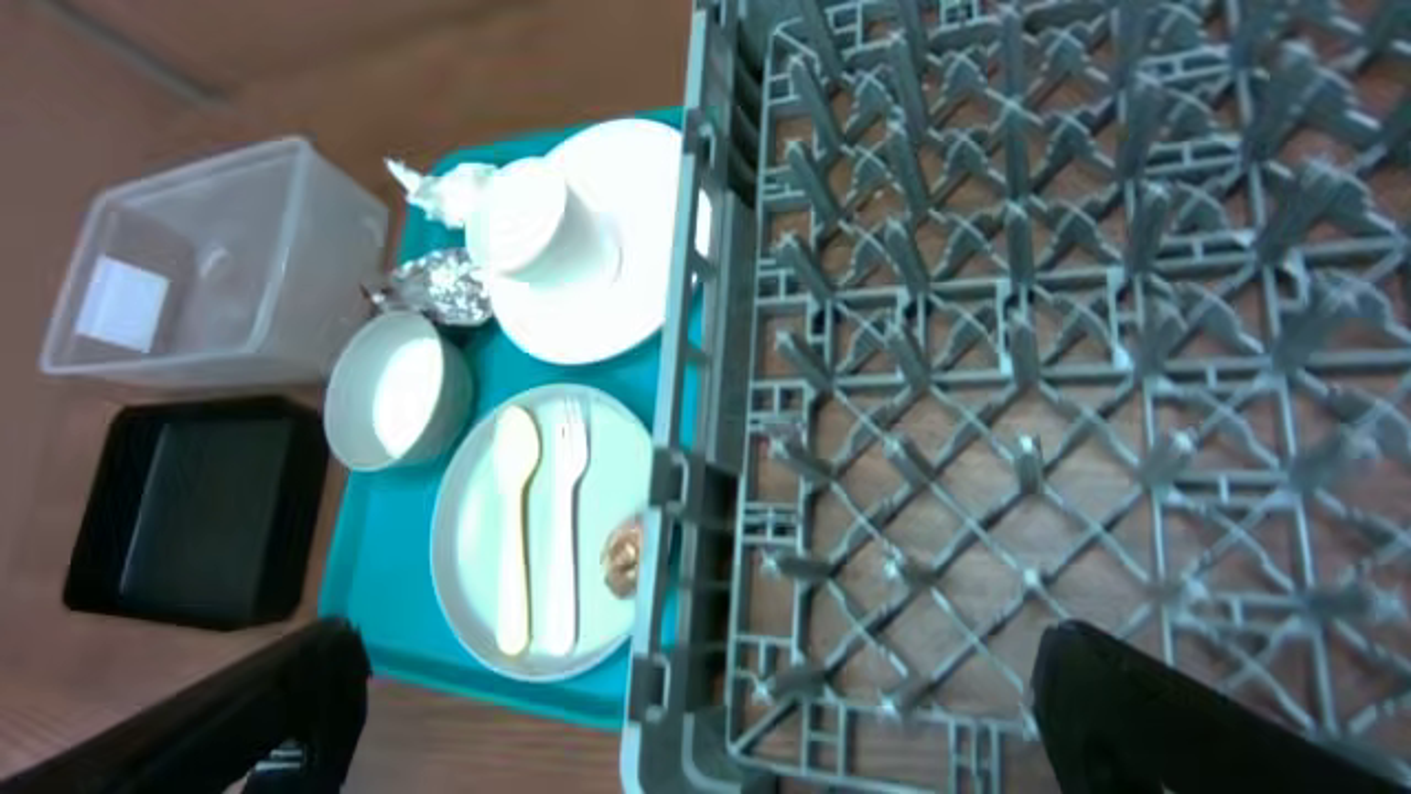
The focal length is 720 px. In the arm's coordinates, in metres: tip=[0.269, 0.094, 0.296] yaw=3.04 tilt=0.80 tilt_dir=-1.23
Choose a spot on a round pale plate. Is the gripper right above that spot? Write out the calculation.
Round pale plate: pixel (620, 442)
Spot straight below the gripper: (942, 615)
Gap right in the picture ≈ -0.192 m
Gap up in the picture ≈ 0.104 m
Picture right, in the arm's axes = (cos(yaw), sin(yaw)) = (cos(3.04), sin(3.04)) = (-0.995, 0.101)
Picture up, in the arm's axes = (-sin(yaw), cos(yaw)) = (-0.101, -0.995)
Move = gap right · picture right + gap up · picture up = -0.192 · (-0.995, 0.101) + 0.104 · (-0.101, -0.995) = (0.181, -0.123) m
Goal = tip + move = (0.269, 0.094) + (0.181, -0.123) = (0.450, -0.029) m
Length of the move = √(0.181² + (-0.123)²) = 0.219 m
Lined up (within 0.02 m)? 0.219 ≥ 0.02, so no
